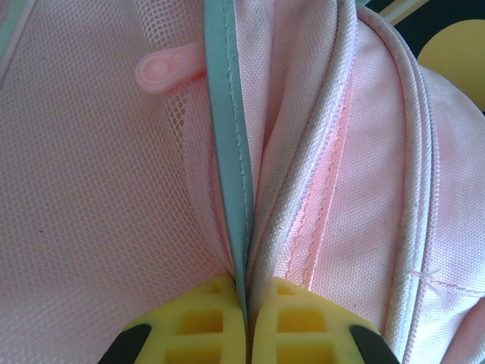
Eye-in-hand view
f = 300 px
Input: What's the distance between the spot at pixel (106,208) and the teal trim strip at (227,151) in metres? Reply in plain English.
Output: Around 0.056 m, point to point.
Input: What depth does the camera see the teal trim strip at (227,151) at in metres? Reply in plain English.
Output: It's about 0.084 m away.
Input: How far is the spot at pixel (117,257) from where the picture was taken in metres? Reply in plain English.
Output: It's 0.108 m away.
